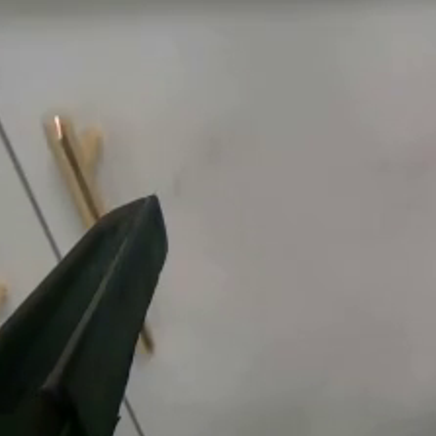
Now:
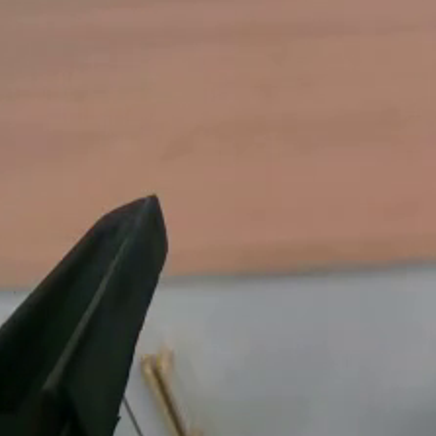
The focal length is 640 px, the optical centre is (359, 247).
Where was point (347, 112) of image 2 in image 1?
out of view
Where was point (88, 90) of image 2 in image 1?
out of view
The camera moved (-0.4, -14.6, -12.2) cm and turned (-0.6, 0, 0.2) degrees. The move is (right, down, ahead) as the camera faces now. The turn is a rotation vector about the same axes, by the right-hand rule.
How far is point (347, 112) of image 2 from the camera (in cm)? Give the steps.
Match in image 1: out of view, so can't triangulate
Depth ≈ 42.2 cm
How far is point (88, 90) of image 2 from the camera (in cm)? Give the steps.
Match in image 1: out of view, so can't triangulate
Depth ≈ 44.7 cm
